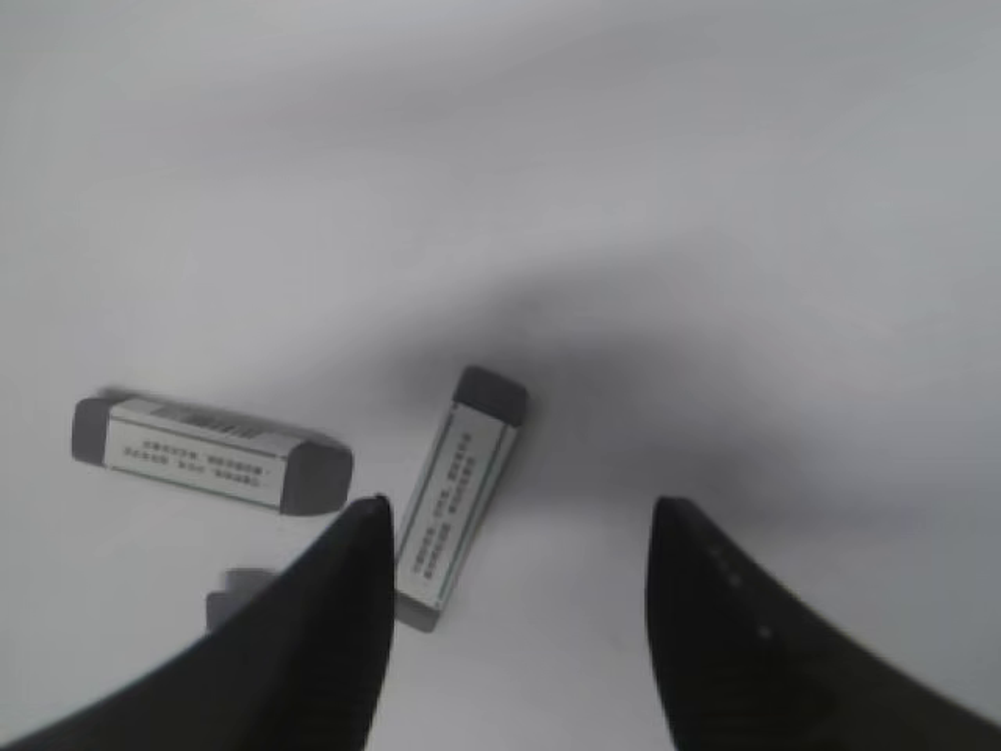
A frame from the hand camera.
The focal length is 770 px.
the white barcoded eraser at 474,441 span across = 0.6 in
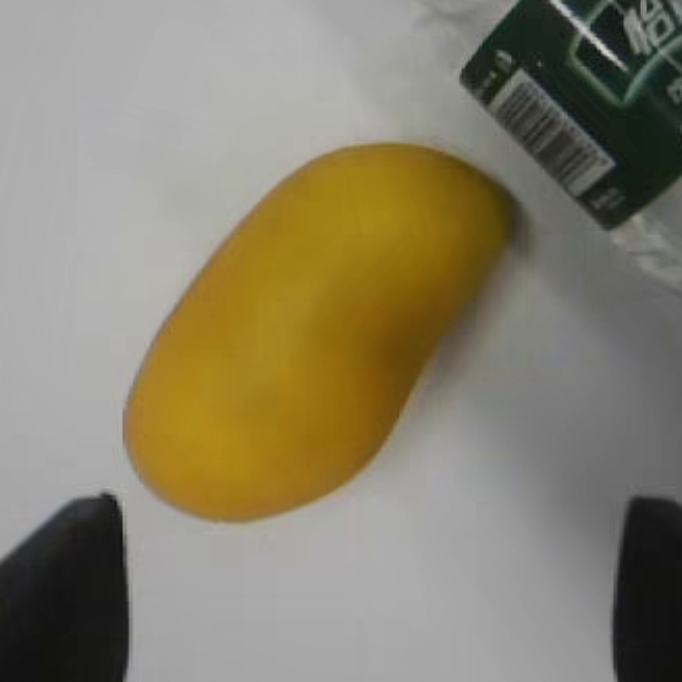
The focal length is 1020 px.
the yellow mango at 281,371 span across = 2.4 in
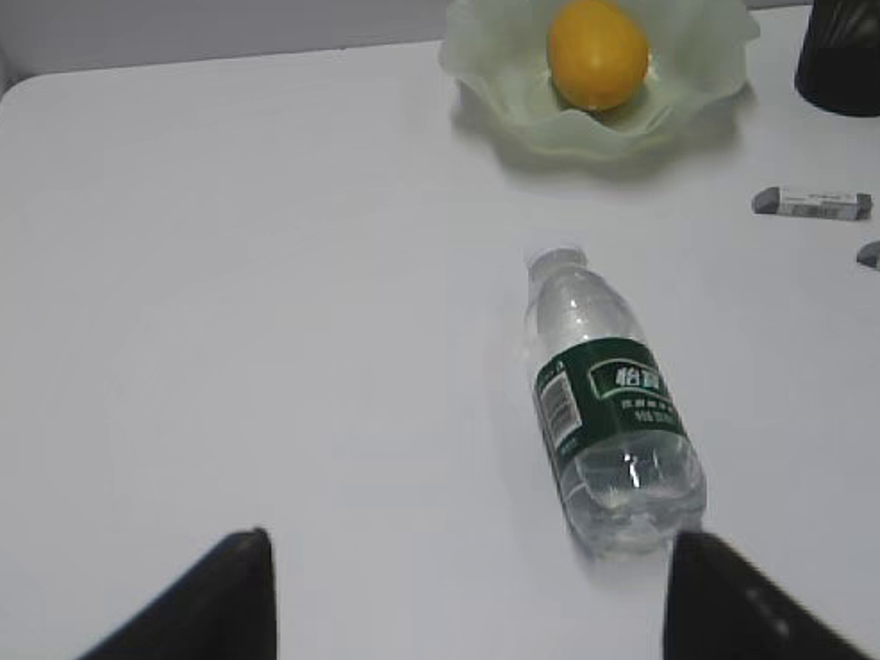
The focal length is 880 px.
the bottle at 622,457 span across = 2.3 in
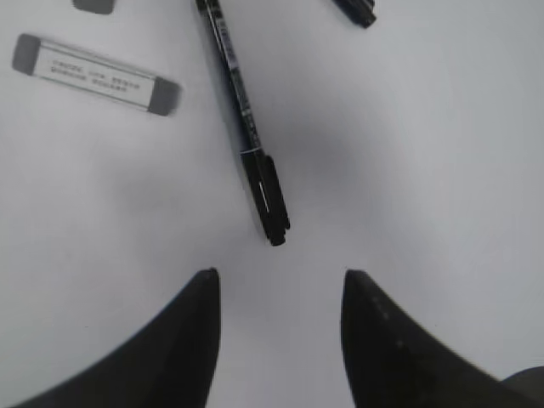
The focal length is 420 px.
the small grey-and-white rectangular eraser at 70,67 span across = 0.6 in
